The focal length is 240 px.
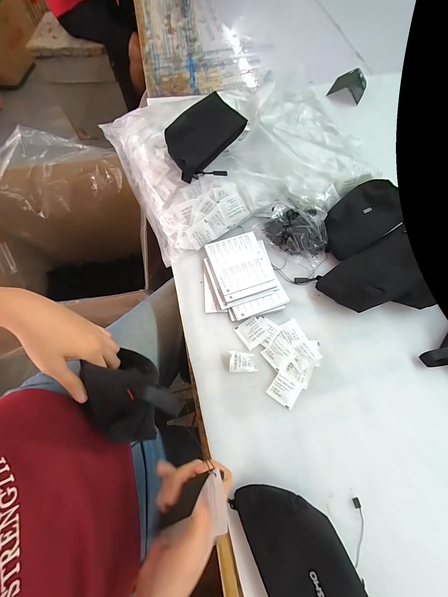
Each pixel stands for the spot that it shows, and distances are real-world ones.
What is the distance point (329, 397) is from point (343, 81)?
31.59 inches

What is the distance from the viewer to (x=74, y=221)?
3.127 feet

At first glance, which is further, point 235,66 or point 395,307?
point 235,66

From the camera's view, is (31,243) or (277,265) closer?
(277,265)

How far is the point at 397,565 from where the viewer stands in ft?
0.937

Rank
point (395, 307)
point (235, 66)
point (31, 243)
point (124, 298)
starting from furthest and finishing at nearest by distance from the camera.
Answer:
1. point (31, 243)
2. point (235, 66)
3. point (124, 298)
4. point (395, 307)

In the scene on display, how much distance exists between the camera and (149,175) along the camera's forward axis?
443 millimetres

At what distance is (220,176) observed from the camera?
414 mm

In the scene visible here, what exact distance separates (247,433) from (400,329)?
0.938 feet

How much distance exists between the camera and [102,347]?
1.021 feet

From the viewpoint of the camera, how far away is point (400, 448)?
0.337 m

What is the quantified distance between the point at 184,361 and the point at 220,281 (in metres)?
0.191

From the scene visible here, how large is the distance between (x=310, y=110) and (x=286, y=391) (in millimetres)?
597

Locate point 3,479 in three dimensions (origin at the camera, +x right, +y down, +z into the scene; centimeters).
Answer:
(-18.4, 15.2, 20.4)

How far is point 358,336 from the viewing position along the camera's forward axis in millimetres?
385

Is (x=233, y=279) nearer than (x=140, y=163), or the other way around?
(x=233, y=279)

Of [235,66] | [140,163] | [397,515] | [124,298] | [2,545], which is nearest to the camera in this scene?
[2,545]

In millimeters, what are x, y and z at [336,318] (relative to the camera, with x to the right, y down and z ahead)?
(182, 33, 396)

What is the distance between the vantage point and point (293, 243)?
43.3 cm

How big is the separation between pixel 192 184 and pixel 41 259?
3.256 ft

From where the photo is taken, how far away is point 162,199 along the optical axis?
1.412 ft

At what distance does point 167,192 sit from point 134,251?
0.782 m

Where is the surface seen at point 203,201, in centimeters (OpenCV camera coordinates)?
(-3.4, -16.6, 41.5)
